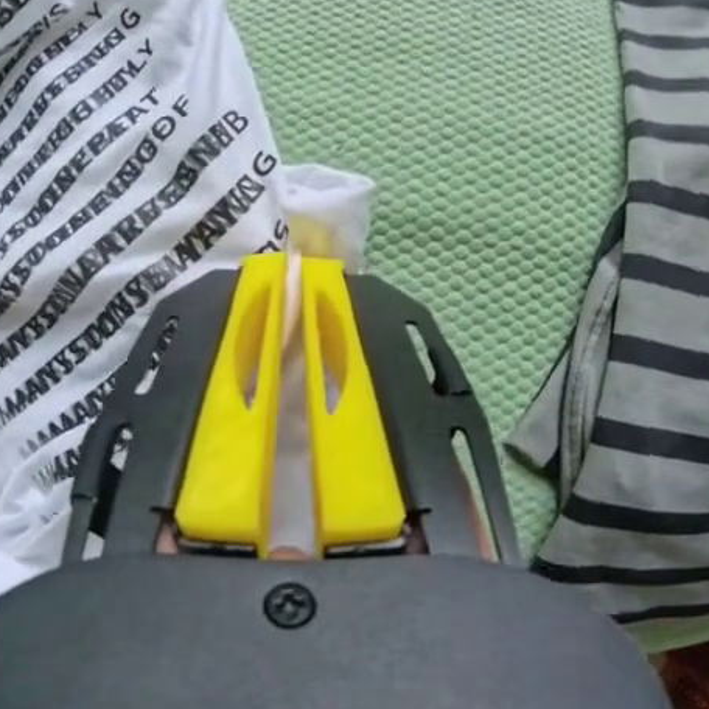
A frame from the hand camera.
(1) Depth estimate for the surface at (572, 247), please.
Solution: 19.6 cm from the camera.
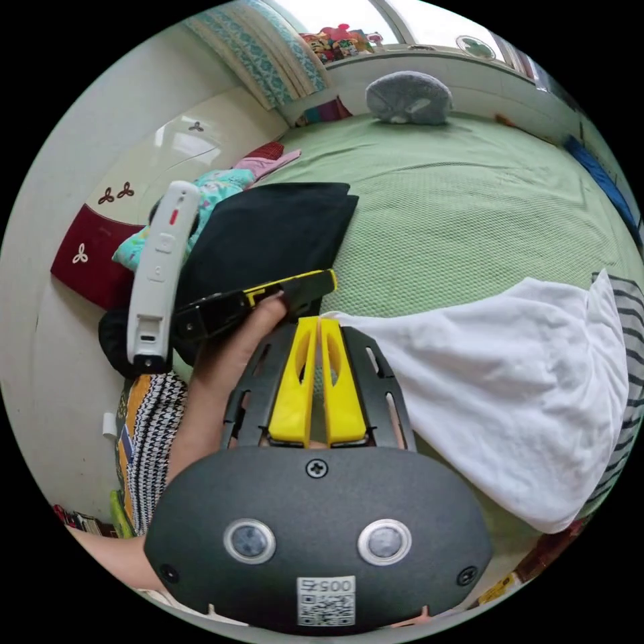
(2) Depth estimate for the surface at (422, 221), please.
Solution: 28.0 cm from the camera.
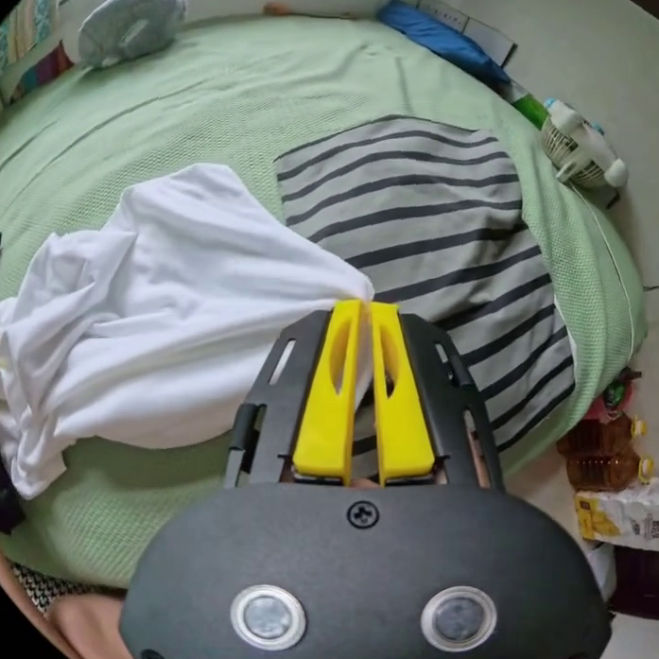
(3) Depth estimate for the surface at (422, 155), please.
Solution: 23.5 cm from the camera.
